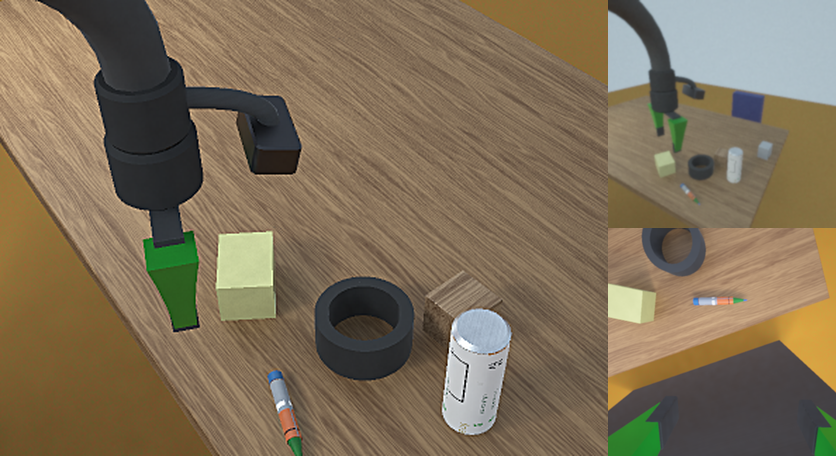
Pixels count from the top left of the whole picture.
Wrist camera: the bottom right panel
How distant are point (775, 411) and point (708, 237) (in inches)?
20.61

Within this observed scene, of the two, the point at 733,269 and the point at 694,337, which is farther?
the point at 694,337

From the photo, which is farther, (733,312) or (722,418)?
(722,418)

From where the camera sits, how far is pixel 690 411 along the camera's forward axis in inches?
30.21

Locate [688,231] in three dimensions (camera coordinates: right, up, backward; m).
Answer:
(-0.065, 0.220, -0.342)

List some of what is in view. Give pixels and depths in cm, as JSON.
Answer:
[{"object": "marker", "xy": [717, 300], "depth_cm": 35.4}, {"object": "block", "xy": [624, 303], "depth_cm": 33.8}]

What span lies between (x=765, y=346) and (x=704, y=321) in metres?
0.97

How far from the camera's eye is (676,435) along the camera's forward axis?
0.64 meters

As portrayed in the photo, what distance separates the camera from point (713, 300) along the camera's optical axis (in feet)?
1.16

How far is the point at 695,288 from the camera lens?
1.210 ft

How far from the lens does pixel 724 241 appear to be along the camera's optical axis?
1.122 feet

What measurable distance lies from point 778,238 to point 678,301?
24.4cm

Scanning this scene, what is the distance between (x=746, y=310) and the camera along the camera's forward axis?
0.37m

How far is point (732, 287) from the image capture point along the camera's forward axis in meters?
0.36

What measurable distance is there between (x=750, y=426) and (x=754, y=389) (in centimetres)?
21.6

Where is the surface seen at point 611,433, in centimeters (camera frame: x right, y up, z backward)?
(-54.2, -44.8, -87.6)

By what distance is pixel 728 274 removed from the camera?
1.164ft

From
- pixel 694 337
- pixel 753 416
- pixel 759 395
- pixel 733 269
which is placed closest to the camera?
pixel 733 269
